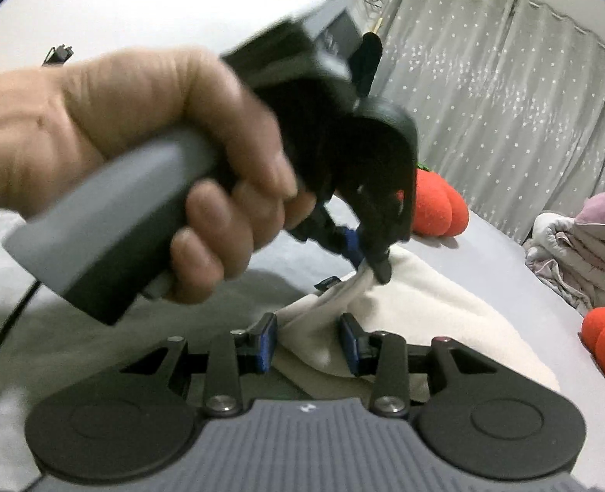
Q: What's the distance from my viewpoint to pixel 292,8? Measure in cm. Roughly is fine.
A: Approx. 164cm
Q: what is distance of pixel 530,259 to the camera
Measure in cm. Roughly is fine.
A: Approx. 76cm
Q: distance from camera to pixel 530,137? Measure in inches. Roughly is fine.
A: Approx. 63in
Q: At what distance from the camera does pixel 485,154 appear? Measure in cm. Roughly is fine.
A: Approx. 188cm
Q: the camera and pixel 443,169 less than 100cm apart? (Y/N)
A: N
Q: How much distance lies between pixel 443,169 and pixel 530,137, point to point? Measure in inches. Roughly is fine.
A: Approx. 33in
